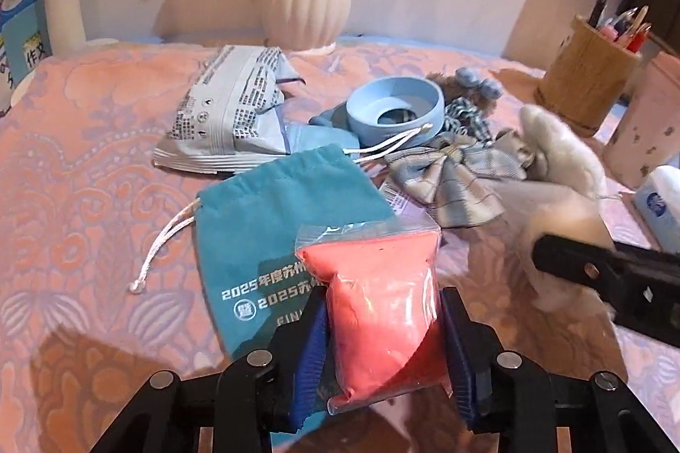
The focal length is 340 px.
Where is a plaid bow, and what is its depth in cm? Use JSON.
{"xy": [439, 173], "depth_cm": 17.4}
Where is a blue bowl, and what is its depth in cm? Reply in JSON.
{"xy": [387, 107], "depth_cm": 24.3}
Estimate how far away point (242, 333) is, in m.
0.12
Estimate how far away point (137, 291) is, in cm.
12.5
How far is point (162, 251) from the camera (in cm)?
14.2
